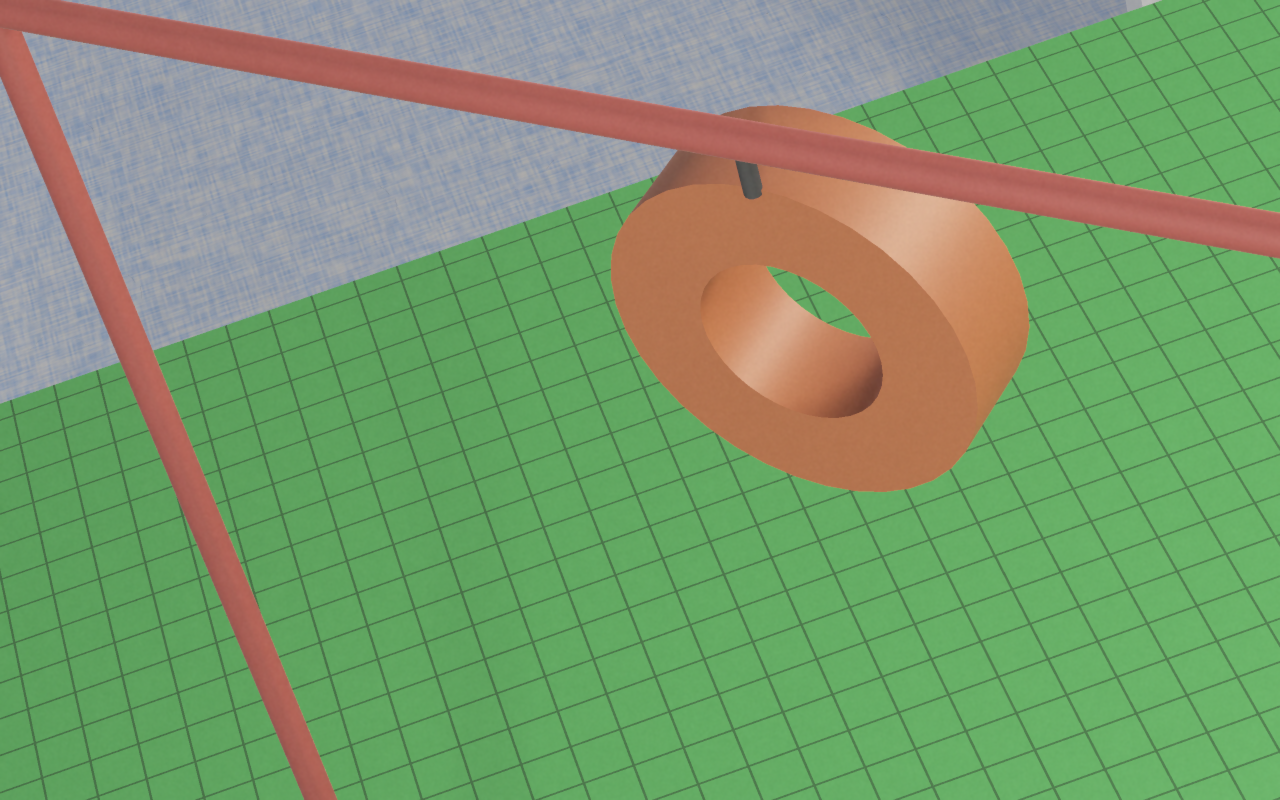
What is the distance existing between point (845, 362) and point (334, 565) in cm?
55.8

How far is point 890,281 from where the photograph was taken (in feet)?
1.815

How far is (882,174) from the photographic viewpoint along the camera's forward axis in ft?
1.750

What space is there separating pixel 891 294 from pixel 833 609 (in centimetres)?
52.7

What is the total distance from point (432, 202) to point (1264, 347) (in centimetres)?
155.5

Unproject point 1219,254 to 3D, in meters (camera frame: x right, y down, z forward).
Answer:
(0.181, -0.045, 1.151)

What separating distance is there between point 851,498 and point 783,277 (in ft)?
0.350

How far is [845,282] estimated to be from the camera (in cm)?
55.9

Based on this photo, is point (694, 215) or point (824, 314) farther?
point (824, 314)

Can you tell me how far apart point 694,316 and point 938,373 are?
0.043 meters

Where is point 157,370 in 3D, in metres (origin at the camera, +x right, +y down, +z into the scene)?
(-0.088, -0.005, 0.670)

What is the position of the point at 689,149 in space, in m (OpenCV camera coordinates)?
(0.007, -0.037, 0.550)

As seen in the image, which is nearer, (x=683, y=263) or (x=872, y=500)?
(x=683, y=263)

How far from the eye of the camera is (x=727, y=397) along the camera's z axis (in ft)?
1.947

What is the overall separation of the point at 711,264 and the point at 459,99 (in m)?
0.047

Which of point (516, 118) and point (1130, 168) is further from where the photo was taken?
point (1130, 168)

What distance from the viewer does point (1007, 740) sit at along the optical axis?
40.38 inches

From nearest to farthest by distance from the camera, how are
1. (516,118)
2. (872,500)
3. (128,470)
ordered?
(516,118) < (872,500) < (128,470)

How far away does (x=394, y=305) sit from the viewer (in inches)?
47.94

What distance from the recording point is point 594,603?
43.24 inches

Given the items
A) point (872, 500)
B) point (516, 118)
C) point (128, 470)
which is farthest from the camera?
point (128, 470)

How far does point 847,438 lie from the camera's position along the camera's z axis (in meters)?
0.585

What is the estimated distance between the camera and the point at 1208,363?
111.7cm
